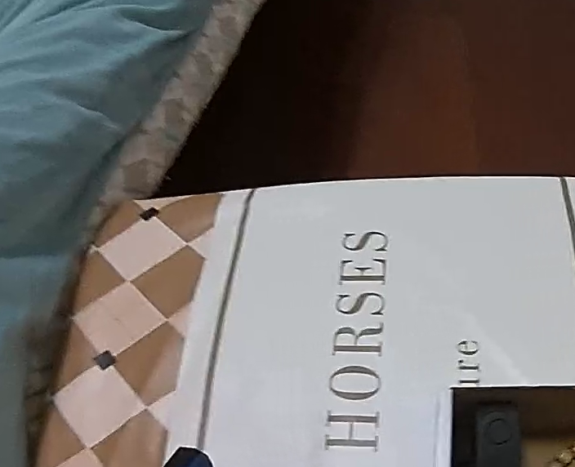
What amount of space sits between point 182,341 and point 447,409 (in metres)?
0.186

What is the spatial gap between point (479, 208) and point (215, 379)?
20.3 cm

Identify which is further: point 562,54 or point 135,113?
point 562,54

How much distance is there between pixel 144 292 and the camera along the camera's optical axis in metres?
0.344

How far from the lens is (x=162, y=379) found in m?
0.299

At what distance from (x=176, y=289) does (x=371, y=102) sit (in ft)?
2.859

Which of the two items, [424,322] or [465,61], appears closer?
[424,322]

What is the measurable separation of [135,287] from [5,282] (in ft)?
0.318

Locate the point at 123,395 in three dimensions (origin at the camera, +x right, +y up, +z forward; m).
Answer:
(-0.109, -0.098, 0.299)

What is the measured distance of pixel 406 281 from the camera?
0.977ft

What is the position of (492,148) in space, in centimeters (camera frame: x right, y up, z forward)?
(40.6, 18.2, 94.7)

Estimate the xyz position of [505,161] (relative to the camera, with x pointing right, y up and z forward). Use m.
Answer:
(0.423, 0.153, 0.920)

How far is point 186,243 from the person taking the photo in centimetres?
35.9

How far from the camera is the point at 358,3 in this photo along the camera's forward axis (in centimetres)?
140.5

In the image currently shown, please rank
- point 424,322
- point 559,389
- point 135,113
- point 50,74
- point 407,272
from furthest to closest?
point 135,113 → point 50,74 → point 407,272 → point 424,322 → point 559,389

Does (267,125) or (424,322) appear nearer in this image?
(424,322)

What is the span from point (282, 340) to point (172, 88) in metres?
0.329

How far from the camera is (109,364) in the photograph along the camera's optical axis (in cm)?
31.5

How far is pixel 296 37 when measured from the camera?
4.397 ft

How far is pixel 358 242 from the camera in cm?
32.4

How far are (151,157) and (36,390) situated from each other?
244mm

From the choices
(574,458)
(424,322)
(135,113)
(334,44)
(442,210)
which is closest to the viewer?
(574,458)

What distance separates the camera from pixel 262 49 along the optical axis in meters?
1.333
